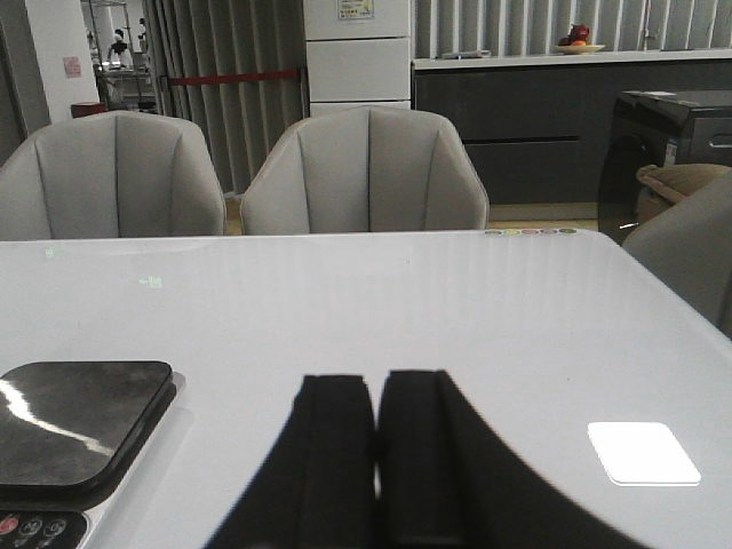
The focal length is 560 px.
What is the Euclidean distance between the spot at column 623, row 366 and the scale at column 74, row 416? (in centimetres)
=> My estimate is 44.3 centimeters.
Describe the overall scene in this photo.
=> A glossy white table fills the foreground, with a dark flat-topped device at its left and dark gripper fingers reaching in from the bottom. Padded grey-beige chairs stand around the table. Behind them are grey curtains, white cabinet or drawer fronts, and a dark counter with a light top.
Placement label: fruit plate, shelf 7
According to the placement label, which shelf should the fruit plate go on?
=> The fruit plate should go on shelf 7.
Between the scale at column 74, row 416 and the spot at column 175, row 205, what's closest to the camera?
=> The closer one is the scale at column 74, row 416.
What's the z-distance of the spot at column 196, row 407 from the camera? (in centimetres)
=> Estimated at 46.2 centimeters.
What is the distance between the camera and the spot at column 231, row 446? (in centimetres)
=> 41.4 centimeters from the camera.
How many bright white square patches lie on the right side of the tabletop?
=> Just one.
